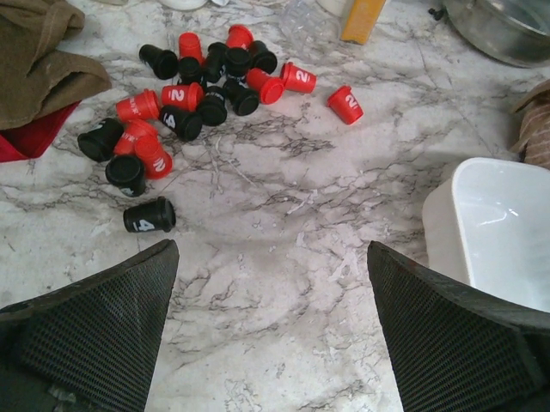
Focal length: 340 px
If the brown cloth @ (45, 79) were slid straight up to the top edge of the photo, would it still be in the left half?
yes
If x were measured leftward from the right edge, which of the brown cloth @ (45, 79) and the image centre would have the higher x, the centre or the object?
the object
